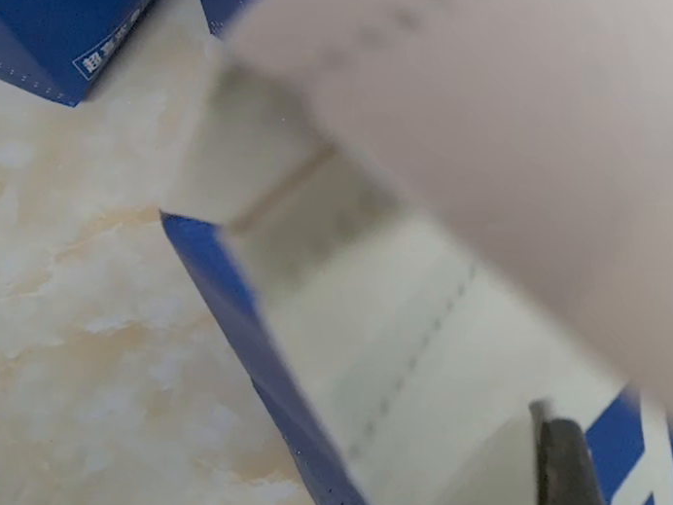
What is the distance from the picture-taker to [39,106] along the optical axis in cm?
35.1

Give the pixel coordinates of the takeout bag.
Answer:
(295, 335)

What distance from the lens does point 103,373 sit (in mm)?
308

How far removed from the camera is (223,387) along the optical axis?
0.981 ft

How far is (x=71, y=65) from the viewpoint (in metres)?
0.284

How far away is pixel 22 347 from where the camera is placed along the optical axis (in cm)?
31.6

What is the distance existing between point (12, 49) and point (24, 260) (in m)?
0.092

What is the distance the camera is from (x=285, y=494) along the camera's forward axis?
0.929ft

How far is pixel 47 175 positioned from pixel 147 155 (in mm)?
41

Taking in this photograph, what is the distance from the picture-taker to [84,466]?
29.8 cm

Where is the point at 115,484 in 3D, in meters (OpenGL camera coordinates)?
(-0.073, -0.074, -0.294)

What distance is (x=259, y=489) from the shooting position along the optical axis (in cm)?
28.6

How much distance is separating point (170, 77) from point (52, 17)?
8.4cm

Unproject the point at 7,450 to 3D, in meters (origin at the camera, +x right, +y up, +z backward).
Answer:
(-0.112, -0.061, -0.304)
